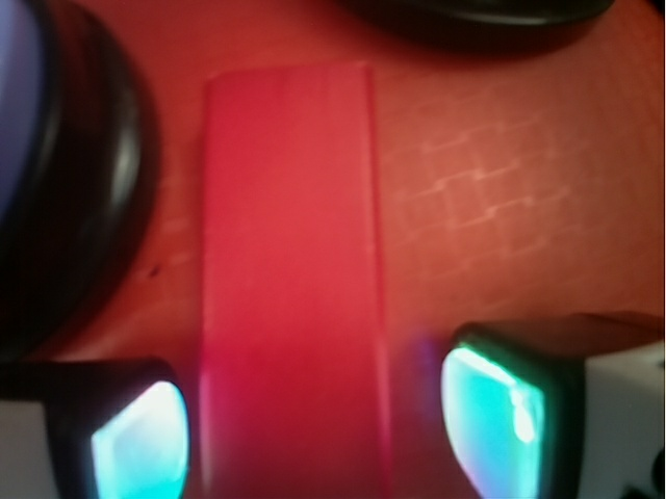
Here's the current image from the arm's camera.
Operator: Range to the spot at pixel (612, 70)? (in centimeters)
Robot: It's 6.8 cm away.
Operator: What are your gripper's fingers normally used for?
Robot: Grasping and holding objects
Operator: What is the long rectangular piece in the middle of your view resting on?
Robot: It is resting on a reddish-orange surface with a woven-looking texture.
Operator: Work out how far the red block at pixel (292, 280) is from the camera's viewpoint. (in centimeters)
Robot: Approximately 5.3 cm.
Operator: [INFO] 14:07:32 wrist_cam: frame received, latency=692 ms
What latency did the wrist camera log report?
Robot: The log reported a latency of 692 ms.
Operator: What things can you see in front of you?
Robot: I can see a red rectangular block, two dark rounded objects at the edges, and my two gripper fingertips over a reddish-orange surface.
